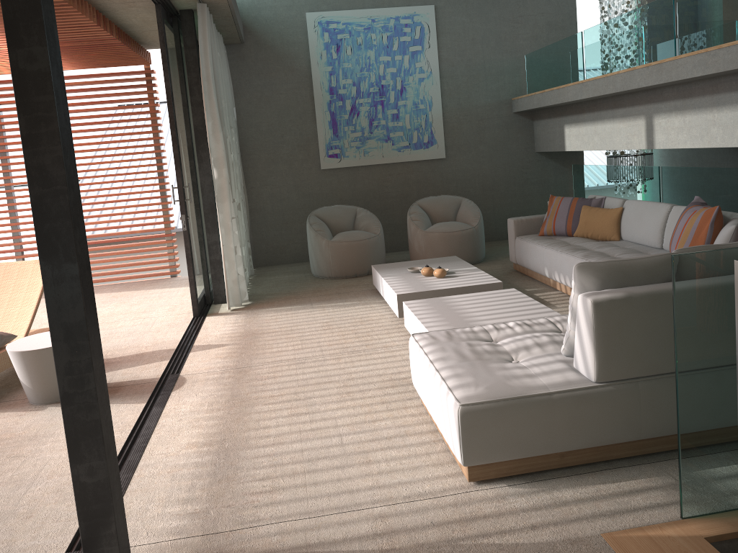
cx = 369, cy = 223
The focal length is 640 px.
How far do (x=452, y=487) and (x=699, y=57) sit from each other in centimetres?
394

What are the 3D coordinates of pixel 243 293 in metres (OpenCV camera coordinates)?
(-1.27, 0.71, 6.42)

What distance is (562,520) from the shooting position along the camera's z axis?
2.37m

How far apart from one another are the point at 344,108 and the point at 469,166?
6.29 feet

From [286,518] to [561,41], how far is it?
21.8 feet

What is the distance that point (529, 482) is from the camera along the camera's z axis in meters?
2.65

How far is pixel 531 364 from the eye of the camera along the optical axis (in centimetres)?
293

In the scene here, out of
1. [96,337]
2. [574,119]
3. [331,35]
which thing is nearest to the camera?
[96,337]

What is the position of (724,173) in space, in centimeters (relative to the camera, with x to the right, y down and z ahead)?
(331, -46, 592)

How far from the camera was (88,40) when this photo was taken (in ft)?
21.0

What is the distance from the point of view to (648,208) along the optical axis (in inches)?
219

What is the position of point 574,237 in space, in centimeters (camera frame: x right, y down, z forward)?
(201, 14, 621)

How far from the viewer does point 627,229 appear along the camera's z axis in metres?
5.82

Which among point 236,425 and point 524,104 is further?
point 524,104

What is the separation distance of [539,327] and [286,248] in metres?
5.56

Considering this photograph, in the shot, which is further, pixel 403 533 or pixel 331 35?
pixel 331 35

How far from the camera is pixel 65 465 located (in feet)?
10.6

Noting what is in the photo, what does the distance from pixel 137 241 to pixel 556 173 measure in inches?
286

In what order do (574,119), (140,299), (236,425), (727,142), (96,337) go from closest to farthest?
(96,337) → (236,425) → (727,142) → (140,299) → (574,119)

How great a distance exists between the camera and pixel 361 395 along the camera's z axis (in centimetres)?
376

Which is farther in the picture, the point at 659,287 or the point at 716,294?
the point at 659,287

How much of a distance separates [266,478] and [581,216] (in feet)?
14.3

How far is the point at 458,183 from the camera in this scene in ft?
29.1
